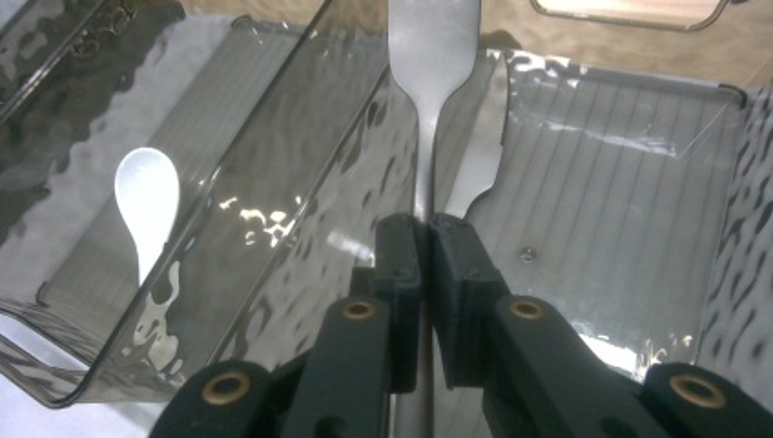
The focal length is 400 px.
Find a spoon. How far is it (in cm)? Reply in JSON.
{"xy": [146, 174], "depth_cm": 24.4}
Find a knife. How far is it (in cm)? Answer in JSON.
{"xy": [478, 168], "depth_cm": 22.3}
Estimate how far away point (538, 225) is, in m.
0.202
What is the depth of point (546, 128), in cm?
22.4
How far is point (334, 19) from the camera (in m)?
0.197
